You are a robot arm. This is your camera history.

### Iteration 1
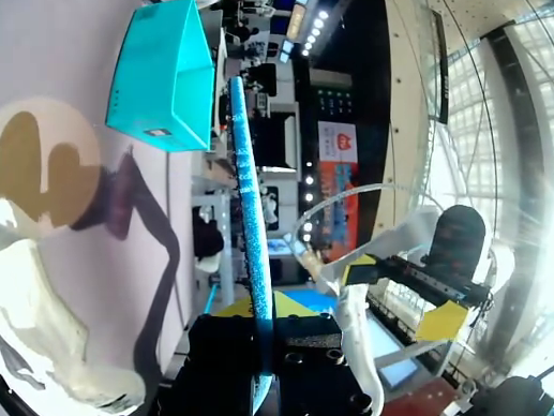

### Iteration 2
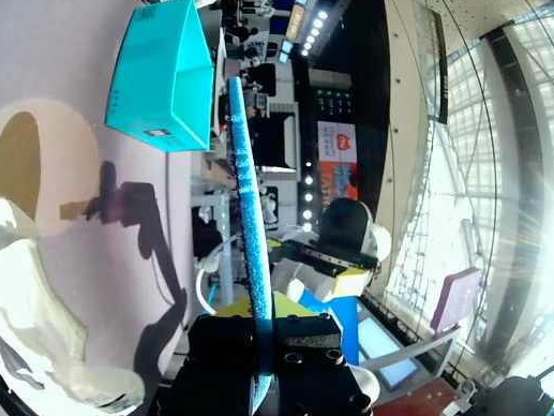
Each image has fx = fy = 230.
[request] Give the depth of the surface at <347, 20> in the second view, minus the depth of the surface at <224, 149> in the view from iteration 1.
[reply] 225 cm
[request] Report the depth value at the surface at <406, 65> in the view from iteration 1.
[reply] Around 443 cm
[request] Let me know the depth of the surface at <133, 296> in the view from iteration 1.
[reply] Around 40 cm
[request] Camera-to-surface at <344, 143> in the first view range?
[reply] Around 618 cm
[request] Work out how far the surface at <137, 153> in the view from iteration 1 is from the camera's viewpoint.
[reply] Around 45 cm
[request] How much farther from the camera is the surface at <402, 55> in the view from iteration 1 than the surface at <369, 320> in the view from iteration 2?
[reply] 84 cm
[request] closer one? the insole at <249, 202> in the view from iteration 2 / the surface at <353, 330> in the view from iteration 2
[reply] The insole at <249, 202> in the view from iteration 2
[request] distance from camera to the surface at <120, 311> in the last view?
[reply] Around 34 cm
